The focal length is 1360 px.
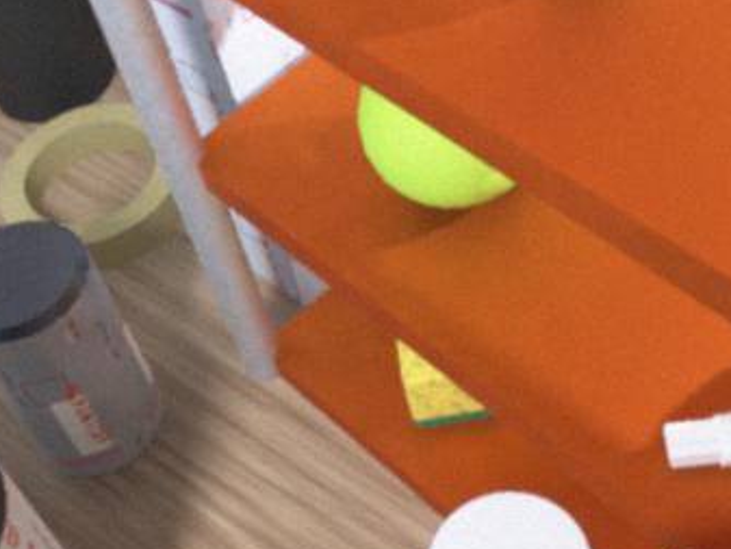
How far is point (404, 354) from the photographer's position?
0.598m

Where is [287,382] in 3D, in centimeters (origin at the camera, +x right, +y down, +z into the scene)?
(-3.8, 5.3, 66.8)

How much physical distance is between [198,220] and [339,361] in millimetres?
116

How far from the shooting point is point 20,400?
59.7 cm

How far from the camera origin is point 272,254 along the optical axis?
2.225ft

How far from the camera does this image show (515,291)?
48.3cm

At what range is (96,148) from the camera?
31.00 inches

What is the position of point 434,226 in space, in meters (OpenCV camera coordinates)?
(0.026, -0.018, 0.508)

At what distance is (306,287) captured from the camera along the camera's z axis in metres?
0.689

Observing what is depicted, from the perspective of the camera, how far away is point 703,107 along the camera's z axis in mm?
333

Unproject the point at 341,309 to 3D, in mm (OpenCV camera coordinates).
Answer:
(-12, 17, 670)

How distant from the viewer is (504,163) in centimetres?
34.7

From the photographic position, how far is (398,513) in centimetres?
61.4
